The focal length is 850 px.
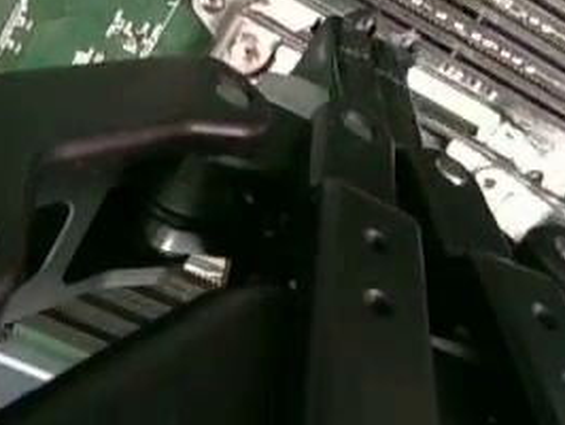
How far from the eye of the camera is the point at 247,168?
0.112m

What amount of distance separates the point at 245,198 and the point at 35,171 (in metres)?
0.035

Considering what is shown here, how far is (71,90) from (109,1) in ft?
0.326

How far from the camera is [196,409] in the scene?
0.075 meters

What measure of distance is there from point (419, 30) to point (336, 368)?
0.430 ft

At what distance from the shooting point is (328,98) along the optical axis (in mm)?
135

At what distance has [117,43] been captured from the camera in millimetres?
196

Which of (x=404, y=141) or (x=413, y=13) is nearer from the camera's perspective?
(x=404, y=141)

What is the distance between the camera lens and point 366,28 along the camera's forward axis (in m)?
0.156

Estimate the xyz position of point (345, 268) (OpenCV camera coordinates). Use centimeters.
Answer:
(0.6, 0.6, 8.8)

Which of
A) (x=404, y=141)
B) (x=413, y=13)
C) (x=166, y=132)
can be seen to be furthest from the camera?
(x=413, y=13)

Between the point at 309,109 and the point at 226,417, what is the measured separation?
0.066 meters

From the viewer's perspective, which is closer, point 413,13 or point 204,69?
point 204,69

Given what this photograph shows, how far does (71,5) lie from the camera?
0.625ft

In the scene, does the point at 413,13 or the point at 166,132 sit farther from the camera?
the point at 413,13

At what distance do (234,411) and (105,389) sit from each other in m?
0.012

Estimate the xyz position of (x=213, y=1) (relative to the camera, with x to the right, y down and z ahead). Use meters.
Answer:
(-0.016, -0.049, 0.191)

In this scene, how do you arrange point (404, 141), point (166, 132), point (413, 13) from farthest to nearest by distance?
1. point (413, 13)
2. point (404, 141)
3. point (166, 132)

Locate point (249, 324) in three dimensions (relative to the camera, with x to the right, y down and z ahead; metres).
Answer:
(-0.003, 0.011, 0.087)

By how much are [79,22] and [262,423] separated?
0.458ft

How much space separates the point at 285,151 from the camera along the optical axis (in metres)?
0.119

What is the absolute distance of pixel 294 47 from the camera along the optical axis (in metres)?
0.191

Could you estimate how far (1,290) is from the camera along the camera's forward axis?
0.237 ft
